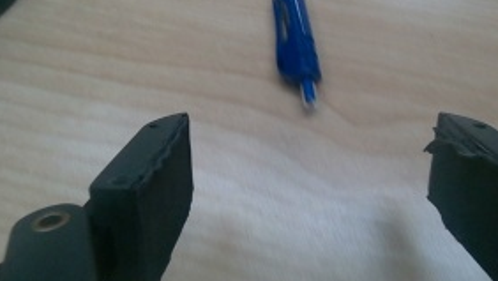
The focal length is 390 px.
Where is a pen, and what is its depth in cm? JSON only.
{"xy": [294, 29], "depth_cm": 15.4}
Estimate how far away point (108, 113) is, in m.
0.150
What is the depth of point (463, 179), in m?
0.084
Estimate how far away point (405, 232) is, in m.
0.121
